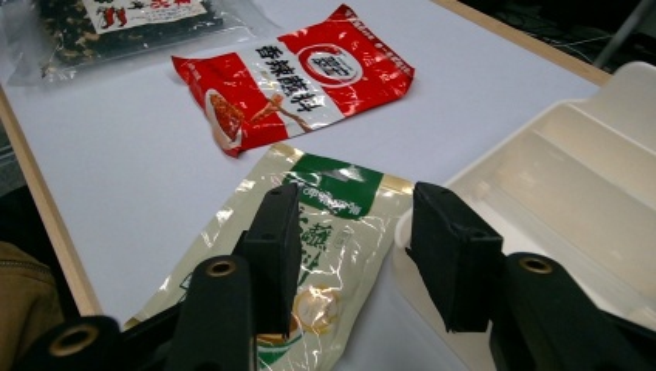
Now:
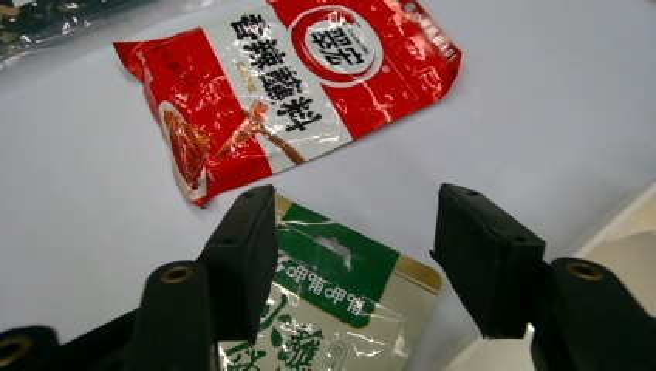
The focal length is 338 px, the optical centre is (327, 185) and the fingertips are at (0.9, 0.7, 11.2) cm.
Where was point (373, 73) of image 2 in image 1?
[356, 80]
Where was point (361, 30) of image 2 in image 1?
[346, 57]
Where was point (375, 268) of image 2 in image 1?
[366, 185]
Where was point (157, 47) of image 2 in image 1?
[203, 60]
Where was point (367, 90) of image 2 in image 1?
[352, 90]
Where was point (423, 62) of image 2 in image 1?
[390, 75]
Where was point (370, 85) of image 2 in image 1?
[354, 87]
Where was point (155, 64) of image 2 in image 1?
[202, 69]
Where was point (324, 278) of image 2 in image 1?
[331, 194]
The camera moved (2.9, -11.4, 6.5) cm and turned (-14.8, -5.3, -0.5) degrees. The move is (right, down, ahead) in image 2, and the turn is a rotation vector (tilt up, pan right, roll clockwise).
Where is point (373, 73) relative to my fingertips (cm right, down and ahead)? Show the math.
Match in image 1: (356, 80)
Lens distortion: small
Corrected for the turn = (356, 80) rotated by (14.8, 5.3, 0.5) degrees = (395, -29)
Parallax in y = -29 - 73 = -102 px
Pixels from centre = -29 - 185 = -214 px
Depth = (focal length · move down - pixels from centre · move ahead) / parallax = (338 · (-11.4) - (-214) · 6.5) / (-102) = (-3853.2 - (-1391)) / (-102) = -2462.2 / (-102) = 24.1 cm
Right of the camera = (x - centre x) · depth / focal length = (373 - 327) · 24.1 / 338 = 3.3 cm
Down from the camera = (y - centre y) · depth / focal length = (73 - 185) · 24.1 / 338 = -8.0 cm
From the fingertips = (right, down, depth) - fingertips = (3.3, -8.0, 24.1) - (0.9, 0.7, 11.2) = (2.4, -8.7, 12.9) cm
Is that point where the fingertips would close? no
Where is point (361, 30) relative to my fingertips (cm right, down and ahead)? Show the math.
Match in image 1: (346, 57)
Lens distortion: small
Corrected for the turn = (346, 57) rotated by (14.8, 5.3, 0.5) degrees = (385, -58)
Parallax in y = -58 - 30 = -88 px
Pixels from centre = -58 - 185 = -243 px
Depth = (focal length · move down - pixels from centre · move ahead) / parallax = (338 · (-11.4) - (-243) · 6.5) / (-88) = (-3853.2 - (-1579.5)) / (-88) = -2273.7 / (-88) = 25.8 cm
Right of the camera ≈ 2.6 cm
Down from the camera ≈ -12.0 cm
From the fingertips = (right, down, depth) - fingertips = (2.6, -12.0, 25.8) - (0.9, 0.7, 11.2) = (1.7, -12.7, 14.6) cm
Is that point where the fingertips would close? no
